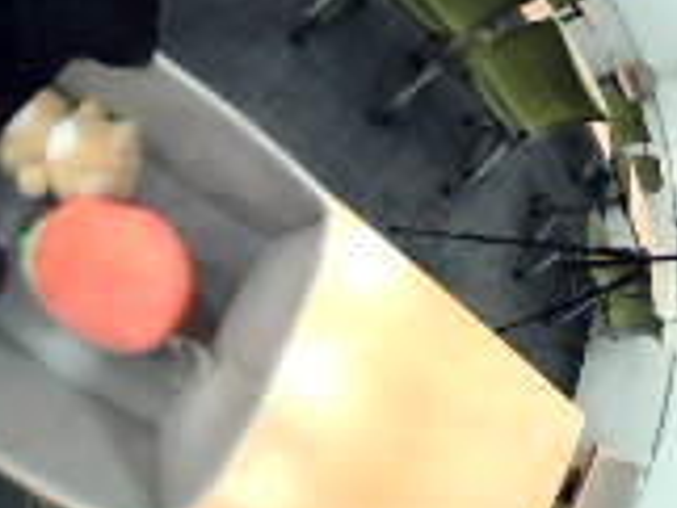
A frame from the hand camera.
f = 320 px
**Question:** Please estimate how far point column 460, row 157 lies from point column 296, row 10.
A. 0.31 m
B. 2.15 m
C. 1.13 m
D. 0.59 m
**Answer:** C.

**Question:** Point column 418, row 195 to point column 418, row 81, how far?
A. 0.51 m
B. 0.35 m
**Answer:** A.

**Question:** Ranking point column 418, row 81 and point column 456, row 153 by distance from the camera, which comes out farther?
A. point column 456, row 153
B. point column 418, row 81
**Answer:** A.

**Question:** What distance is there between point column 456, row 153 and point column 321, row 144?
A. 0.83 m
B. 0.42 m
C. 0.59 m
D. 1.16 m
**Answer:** A.

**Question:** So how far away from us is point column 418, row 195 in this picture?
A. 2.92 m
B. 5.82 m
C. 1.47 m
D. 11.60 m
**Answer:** C.

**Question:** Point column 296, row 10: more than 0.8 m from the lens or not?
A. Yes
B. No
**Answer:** A.

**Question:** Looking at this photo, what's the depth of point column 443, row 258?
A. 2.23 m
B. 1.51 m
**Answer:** B.

